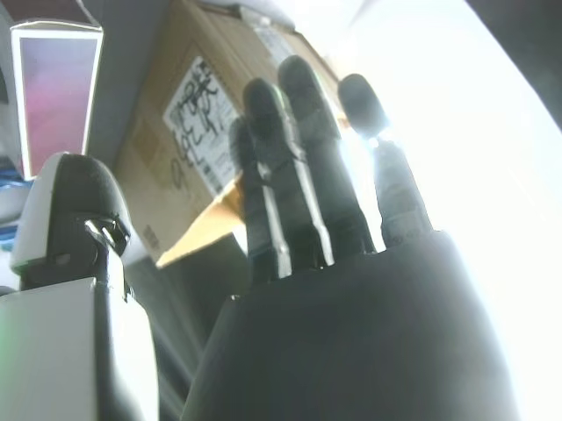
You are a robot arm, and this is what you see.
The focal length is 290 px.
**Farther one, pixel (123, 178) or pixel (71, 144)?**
pixel (123, 178)

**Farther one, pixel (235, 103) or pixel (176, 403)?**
pixel (176, 403)

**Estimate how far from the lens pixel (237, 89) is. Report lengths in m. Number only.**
0.224

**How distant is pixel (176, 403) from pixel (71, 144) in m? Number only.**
0.856

